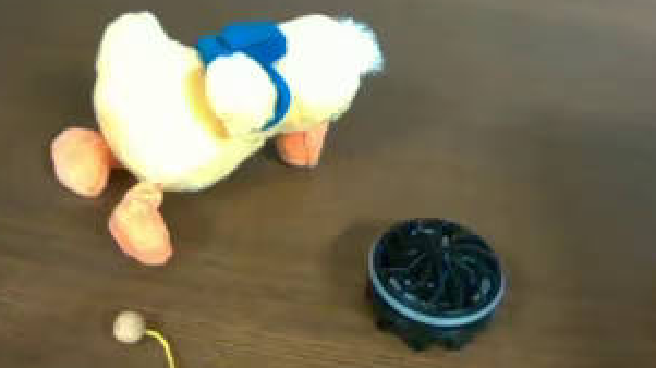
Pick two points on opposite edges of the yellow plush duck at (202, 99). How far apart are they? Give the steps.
Real size ≈ 13.7 cm
Edge pixels: (67, 188), (328, 18)
Size in pixels = √((328 - 67)² + (188 - 18)²) = 311 px
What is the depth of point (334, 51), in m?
0.301
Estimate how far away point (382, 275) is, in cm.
26.9
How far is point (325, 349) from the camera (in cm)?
26.7
